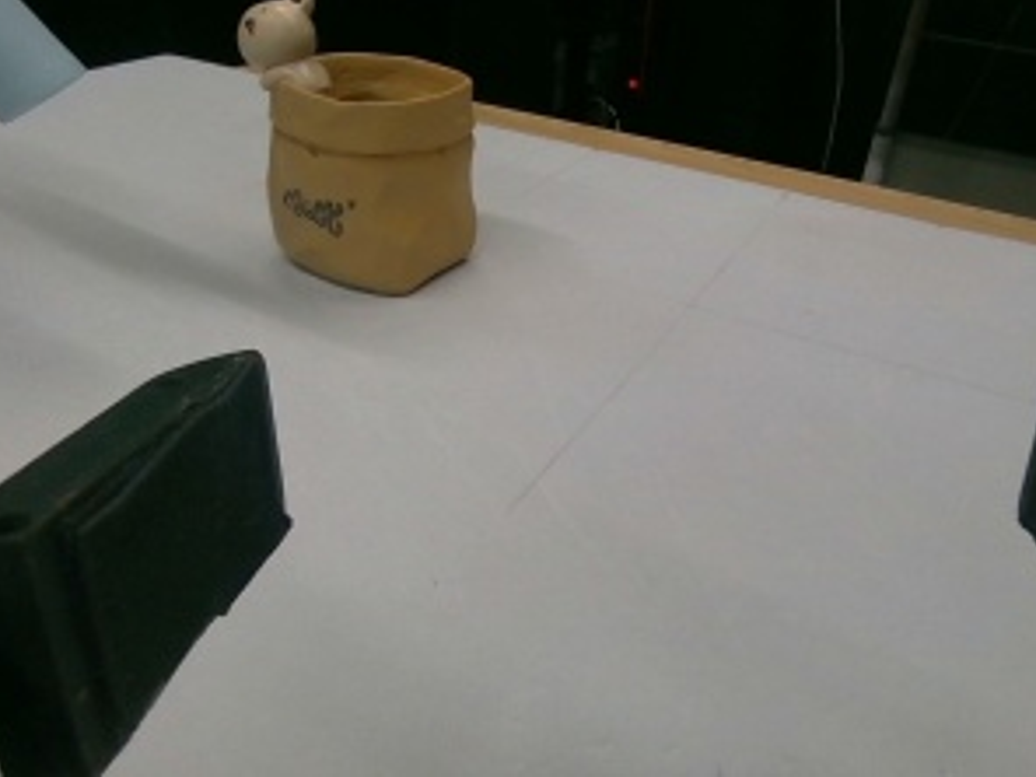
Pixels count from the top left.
Width of the tan sack-shaped pot at <369, 169> greater than 20 centimetres? Return a boolean.
False
Checking: how far is the tan sack-shaped pot at <369, 169> from my camera right now? (Unit: cm) Reply in plain English.
27.5 centimetres.
